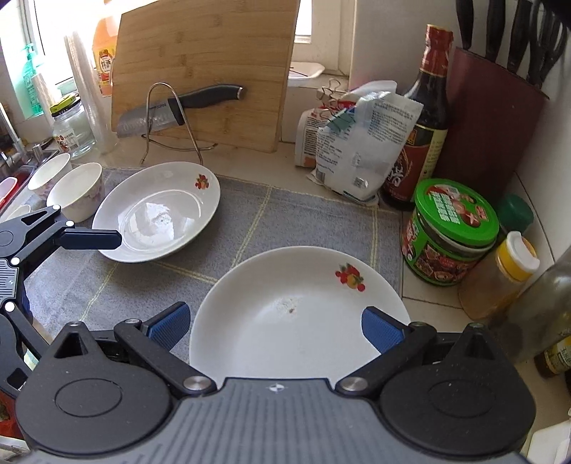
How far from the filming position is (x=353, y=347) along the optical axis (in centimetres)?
22.1

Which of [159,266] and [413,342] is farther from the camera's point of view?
[159,266]

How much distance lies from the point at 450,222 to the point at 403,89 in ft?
0.725

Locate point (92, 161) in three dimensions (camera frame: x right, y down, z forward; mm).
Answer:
(-402, -180, 458)

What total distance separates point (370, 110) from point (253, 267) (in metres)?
0.212

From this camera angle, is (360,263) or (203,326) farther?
(360,263)

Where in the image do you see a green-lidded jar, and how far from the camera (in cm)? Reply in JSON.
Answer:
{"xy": [450, 232], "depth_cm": 20.5}

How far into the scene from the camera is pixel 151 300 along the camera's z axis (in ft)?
0.841

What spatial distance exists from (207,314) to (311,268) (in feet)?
0.345

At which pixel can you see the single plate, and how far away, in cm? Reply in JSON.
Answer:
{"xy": [157, 214], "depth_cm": 33.0}

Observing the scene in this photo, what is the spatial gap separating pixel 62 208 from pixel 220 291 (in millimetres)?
280

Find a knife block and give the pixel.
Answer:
[493,118]

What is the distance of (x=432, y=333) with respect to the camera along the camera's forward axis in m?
0.079

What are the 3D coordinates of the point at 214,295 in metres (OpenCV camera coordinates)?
(-0.054, 0.045, 0.221)

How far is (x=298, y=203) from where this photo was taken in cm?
34.0

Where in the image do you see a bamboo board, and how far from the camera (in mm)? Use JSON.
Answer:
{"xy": [203, 71], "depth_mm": 306}

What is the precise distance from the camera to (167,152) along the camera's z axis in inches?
17.15

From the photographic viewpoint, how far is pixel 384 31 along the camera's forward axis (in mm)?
251

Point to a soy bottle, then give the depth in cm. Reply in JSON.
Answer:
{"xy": [425, 118], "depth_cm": 22.9}

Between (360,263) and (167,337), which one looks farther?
(360,263)

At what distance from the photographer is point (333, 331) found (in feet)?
0.762

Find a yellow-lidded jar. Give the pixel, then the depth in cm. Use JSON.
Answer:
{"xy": [500, 275], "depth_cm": 18.7}

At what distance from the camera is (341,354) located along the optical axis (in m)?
0.217
